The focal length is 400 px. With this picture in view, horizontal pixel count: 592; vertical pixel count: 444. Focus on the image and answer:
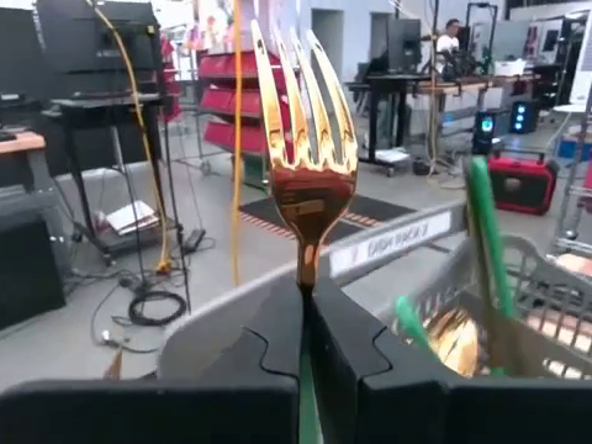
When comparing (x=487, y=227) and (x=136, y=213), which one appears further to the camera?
(x=136, y=213)

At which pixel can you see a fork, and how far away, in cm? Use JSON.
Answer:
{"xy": [302, 123], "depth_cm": 9.2}

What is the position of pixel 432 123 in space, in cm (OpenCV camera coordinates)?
(137.2, -99.2, 412.2)

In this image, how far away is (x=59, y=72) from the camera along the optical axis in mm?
2054

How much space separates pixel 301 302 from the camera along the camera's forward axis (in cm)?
8.5

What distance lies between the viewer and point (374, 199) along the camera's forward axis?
334.8cm

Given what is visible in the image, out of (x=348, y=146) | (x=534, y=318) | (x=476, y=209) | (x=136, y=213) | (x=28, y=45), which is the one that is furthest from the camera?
(x=28, y=45)

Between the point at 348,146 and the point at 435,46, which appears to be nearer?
the point at 348,146

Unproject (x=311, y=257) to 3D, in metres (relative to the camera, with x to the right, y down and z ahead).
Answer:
(0.003, 0.008, 0.095)

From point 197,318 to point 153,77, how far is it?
2378 mm

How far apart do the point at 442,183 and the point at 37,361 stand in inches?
129.73

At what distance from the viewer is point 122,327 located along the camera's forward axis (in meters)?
1.81

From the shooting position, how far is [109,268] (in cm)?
235.0

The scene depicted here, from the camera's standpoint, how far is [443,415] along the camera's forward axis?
0.04 metres

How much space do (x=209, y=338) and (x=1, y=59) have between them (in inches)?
159.52

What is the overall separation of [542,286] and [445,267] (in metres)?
0.10

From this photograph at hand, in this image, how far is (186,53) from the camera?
361.0 cm

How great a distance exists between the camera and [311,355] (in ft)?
0.29
